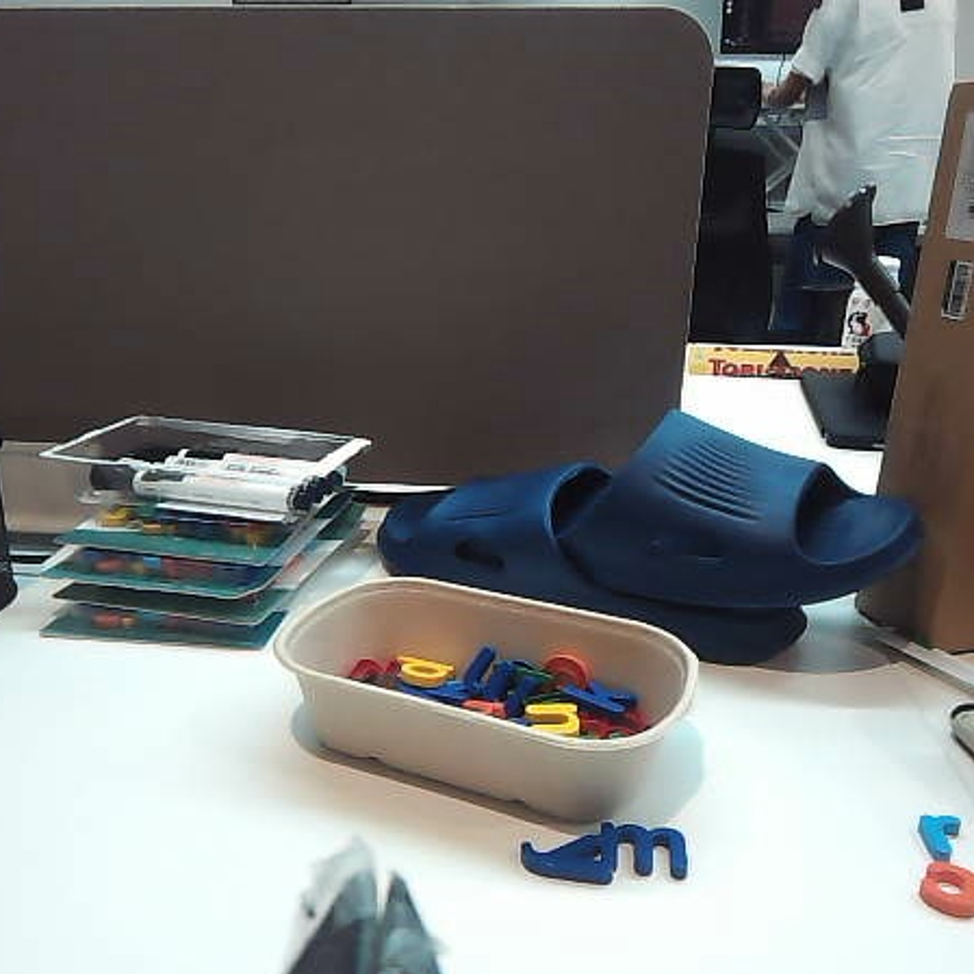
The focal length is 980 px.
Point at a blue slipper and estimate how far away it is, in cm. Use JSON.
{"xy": [712, 519], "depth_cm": 51.9}
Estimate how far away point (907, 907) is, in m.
0.365
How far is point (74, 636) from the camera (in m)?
0.561
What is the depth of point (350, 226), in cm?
67.8
